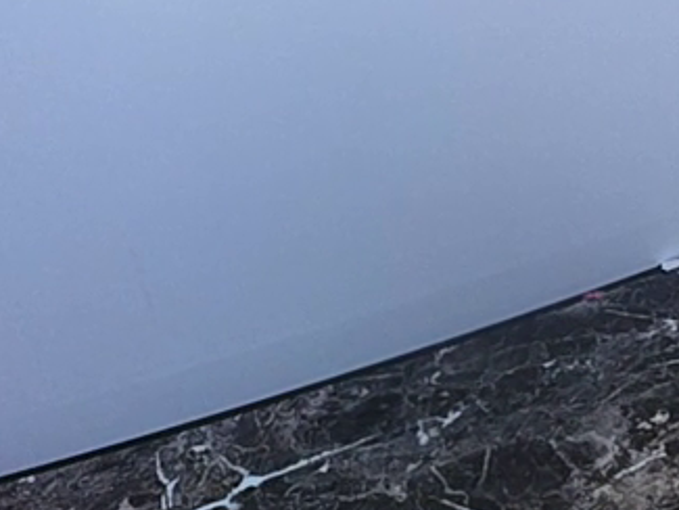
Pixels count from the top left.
1. Is pixel (13,437) nearer to the point the photo was taken from than pixel (170,51)?
(A) No
(B) Yes
A
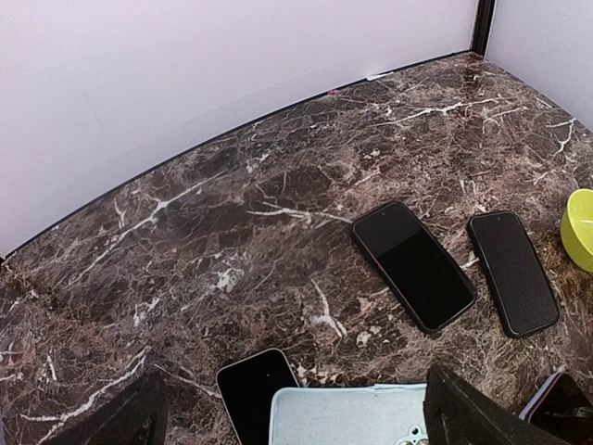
2. Is pixel (371,54) nearer to the point the photo was taken from than pixel (56,108)?
(A) No
(B) Yes
A
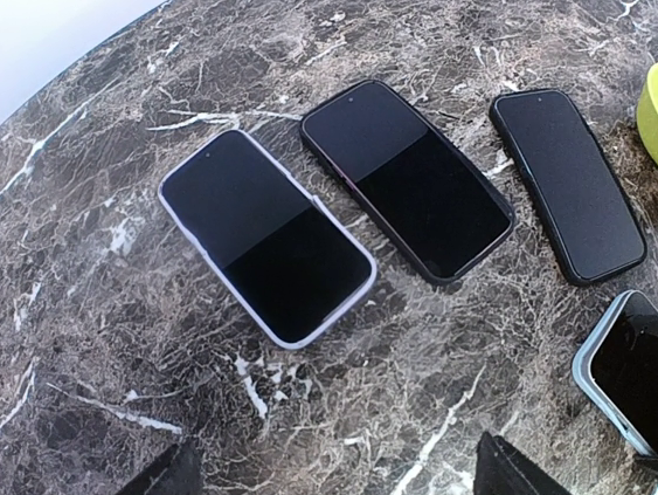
3. Is pixel (295,431) nearer to the point the photo was taken from than pixel (344,169)?
(A) Yes
(B) No
A
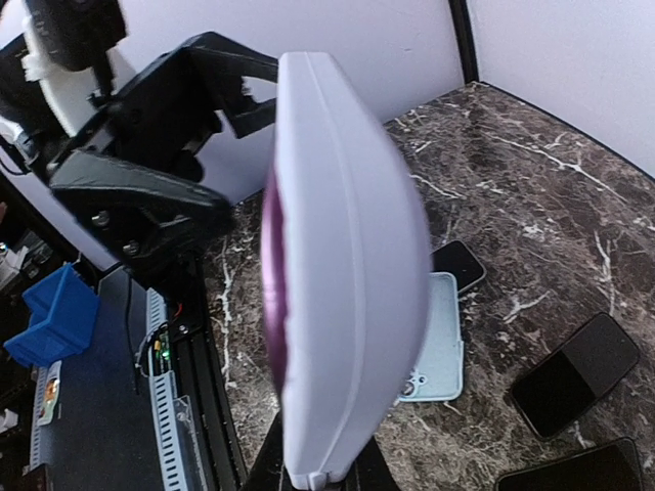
4. Is pixel (138,212) nearer to the point the photo was taken from than pixel (183,449)?
(A) No
(B) Yes
B
